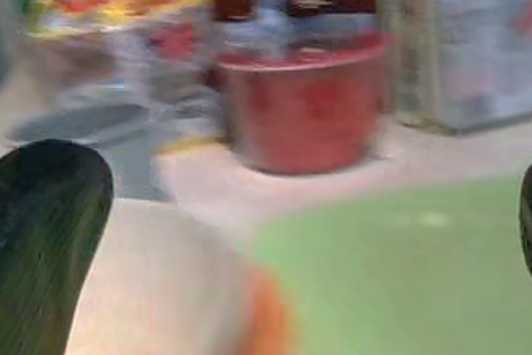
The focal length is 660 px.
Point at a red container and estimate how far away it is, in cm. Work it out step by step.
Location: (306, 105)
Edges: (230, 118), (382, 97)
Apparent size = √((382 − 230)² + (118 − 97)²) = 153 px
Physical size ≈ 11.0 cm
Distance = focal length × physical size ÷ apparent size = 660 × 11.0 ÷ 153 = 47.5 cm
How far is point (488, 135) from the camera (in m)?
0.496
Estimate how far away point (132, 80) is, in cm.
51.8
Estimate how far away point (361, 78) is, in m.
0.446
